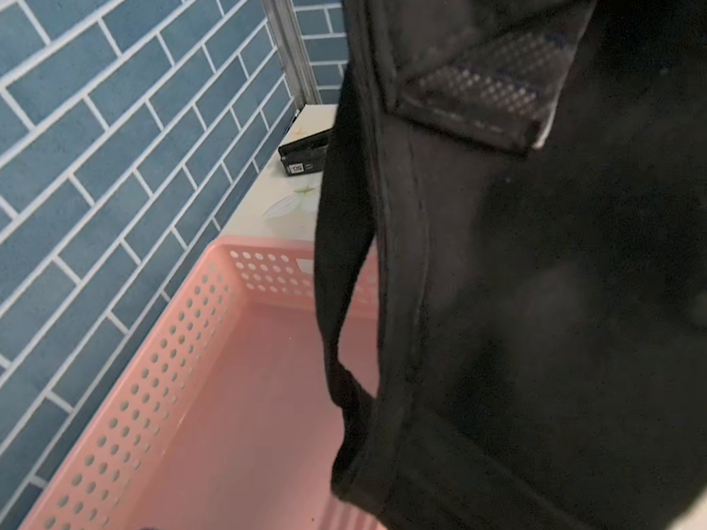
The surface at (158, 408) appears at a camera distance of 423 millimeters.
From the lens, the surface at (110, 434) is about 383 millimeters away.
The surface at (126, 254) has a depth from the camera of 520 millimeters.
Comparing the surface at (174, 407) with the surface at (139, 61), the object at greater depth is the surface at (139, 61).
The camera sees the surface at (61, 231) at a depth of 454 millimeters.
By my estimate, the surface at (168, 146) is 562 millimeters from the camera.
